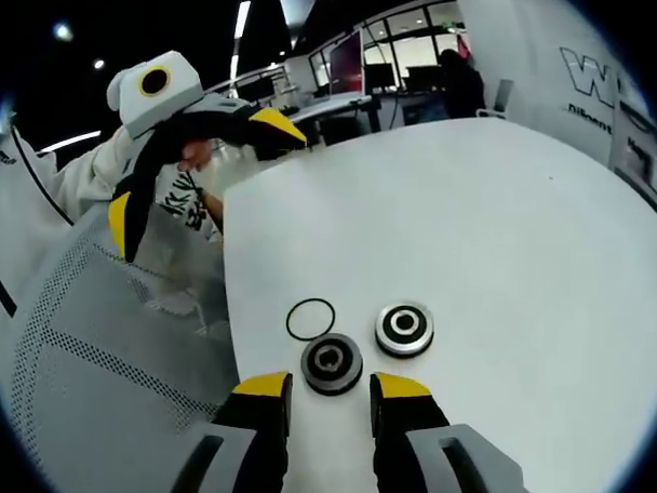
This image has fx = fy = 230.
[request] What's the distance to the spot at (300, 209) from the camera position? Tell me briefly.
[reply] The distance between the lens and the spot at (300, 209) is 34 cm.
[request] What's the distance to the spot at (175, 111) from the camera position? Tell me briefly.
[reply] The distance between the lens and the spot at (175, 111) is 14 cm.
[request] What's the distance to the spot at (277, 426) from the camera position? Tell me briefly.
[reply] The distance between the lens and the spot at (277, 426) is 6 cm.
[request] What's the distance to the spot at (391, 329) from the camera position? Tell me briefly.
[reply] The distance between the lens and the spot at (391, 329) is 15 cm.
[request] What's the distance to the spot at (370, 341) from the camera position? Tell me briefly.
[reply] The distance between the lens and the spot at (370, 341) is 16 cm.
